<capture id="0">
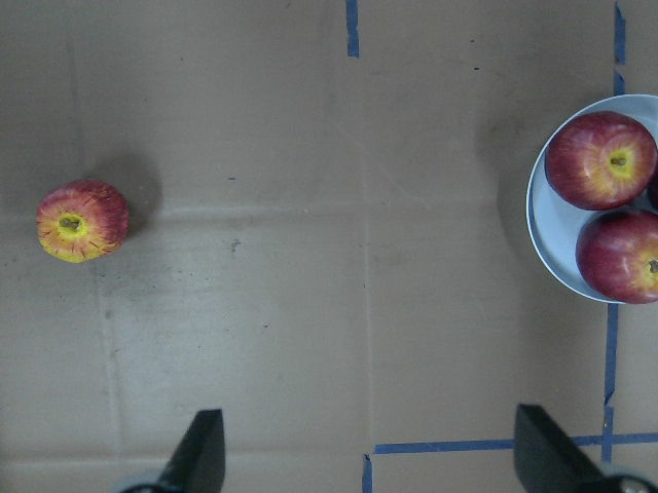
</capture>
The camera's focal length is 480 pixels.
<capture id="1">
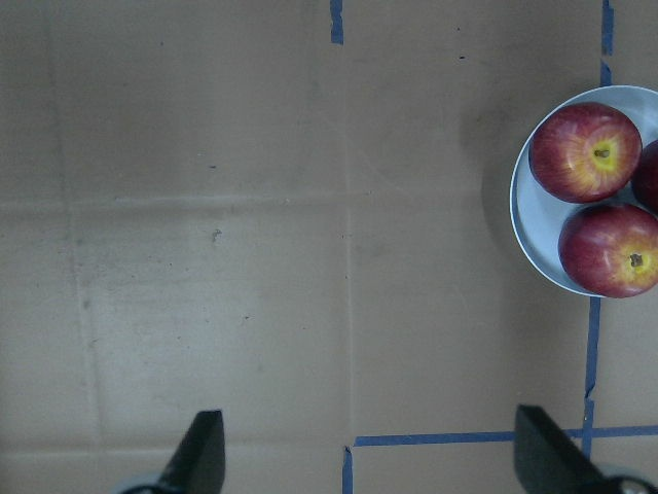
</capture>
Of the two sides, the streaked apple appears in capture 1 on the right.
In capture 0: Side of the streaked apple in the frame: left.
